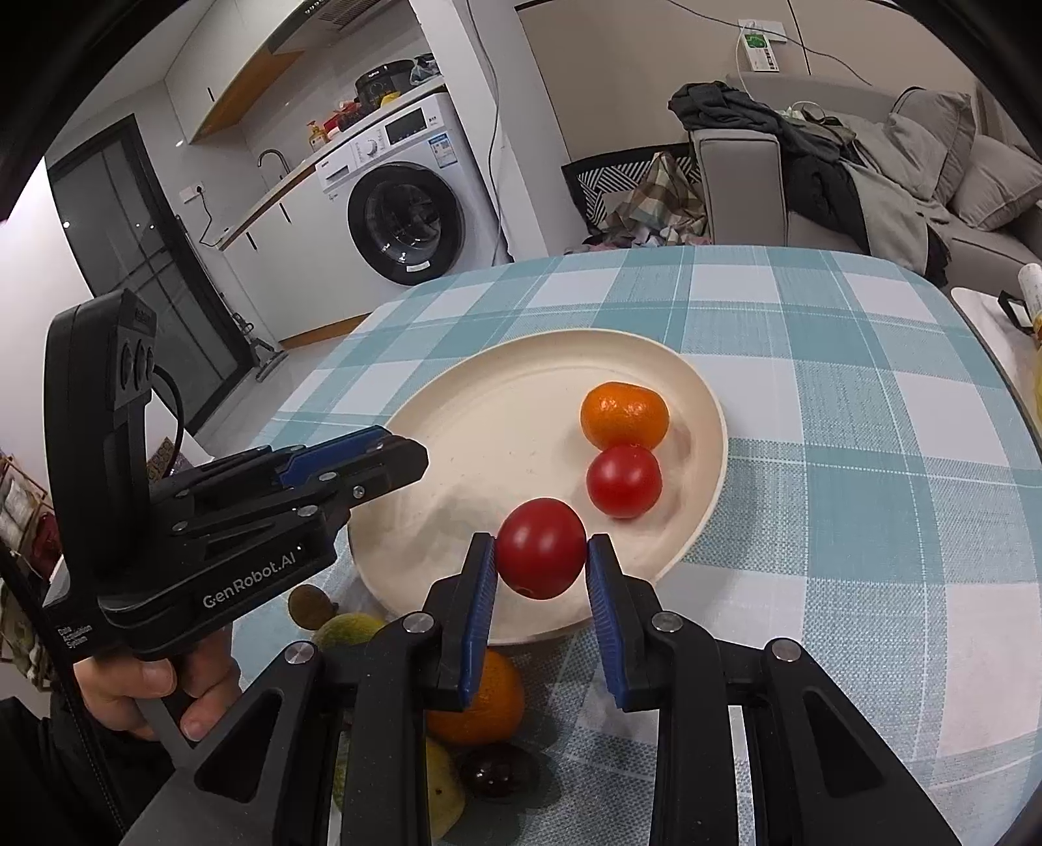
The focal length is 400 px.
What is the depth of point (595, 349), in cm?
25.0
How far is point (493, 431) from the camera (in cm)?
24.4
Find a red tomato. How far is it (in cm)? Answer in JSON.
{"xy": [542, 548], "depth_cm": 11.1}
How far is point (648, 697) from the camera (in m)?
0.062
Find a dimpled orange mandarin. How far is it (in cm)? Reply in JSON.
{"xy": [623, 415], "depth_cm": 17.7}
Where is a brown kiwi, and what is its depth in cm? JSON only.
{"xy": [309, 606], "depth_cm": 17.4}
